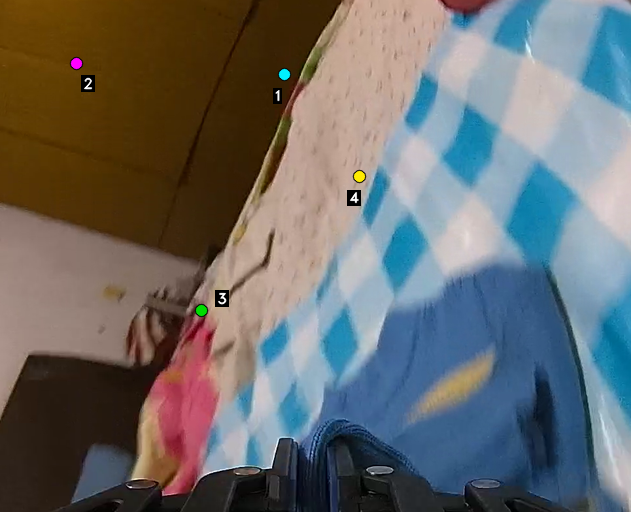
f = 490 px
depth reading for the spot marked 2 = 1.9 m
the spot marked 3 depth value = 1.3 m
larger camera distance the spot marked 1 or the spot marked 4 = the spot marked 1
